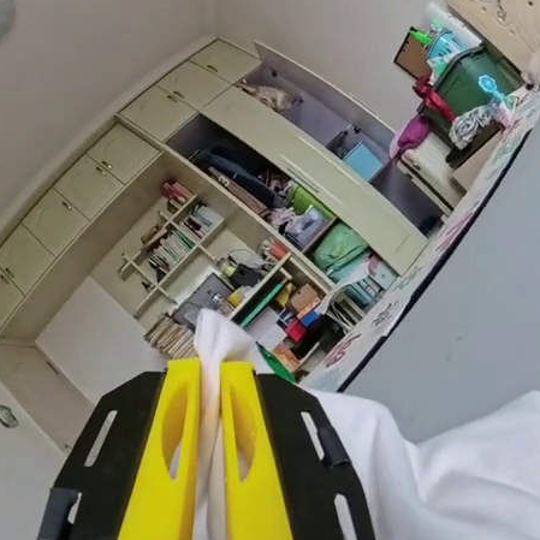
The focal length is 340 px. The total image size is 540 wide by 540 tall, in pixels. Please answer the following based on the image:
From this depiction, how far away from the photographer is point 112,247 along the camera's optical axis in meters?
4.179

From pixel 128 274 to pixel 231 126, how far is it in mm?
2193

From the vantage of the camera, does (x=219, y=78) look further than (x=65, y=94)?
Yes

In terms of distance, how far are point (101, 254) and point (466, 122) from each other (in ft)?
13.410

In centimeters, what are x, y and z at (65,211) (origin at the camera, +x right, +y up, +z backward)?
(-231.9, 81.6, -354.5)

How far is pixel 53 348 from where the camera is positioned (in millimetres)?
3816

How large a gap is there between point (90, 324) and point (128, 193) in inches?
68.21

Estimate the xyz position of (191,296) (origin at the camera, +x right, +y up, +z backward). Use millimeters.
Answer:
(-903, -290, -3880)

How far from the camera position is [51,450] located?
2.336 meters

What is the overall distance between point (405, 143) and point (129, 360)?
3.863 m

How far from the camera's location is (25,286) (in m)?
3.299

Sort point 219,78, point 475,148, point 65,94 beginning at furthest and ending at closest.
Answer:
point 219,78
point 65,94
point 475,148

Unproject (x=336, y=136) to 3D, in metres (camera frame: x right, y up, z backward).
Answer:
(0.820, 1.630, -4.086)

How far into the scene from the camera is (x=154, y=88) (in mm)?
3916

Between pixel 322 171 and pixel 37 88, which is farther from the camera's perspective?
pixel 322 171

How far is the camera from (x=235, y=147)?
404.9 cm

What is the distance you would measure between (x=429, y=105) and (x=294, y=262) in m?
1.985

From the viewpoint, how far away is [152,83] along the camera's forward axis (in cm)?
392.5

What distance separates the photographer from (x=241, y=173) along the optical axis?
12.634ft

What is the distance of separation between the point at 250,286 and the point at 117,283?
1773 mm

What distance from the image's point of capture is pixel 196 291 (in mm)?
3904

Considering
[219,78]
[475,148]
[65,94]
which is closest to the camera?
[475,148]

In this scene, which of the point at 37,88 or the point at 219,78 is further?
the point at 219,78
